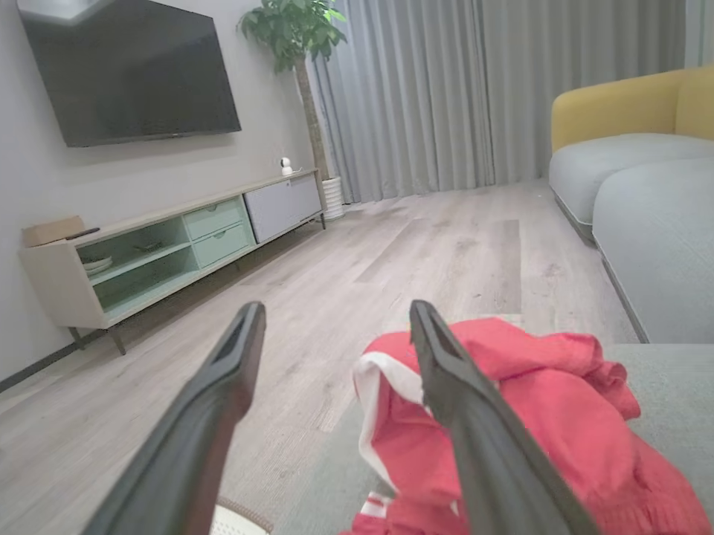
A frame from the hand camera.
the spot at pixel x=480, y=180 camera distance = 3.56 m
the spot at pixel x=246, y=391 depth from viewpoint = 0.08 m
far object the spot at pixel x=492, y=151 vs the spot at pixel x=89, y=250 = The spot at pixel x=492, y=151
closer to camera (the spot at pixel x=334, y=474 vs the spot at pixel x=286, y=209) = The spot at pixel x=334, y=474
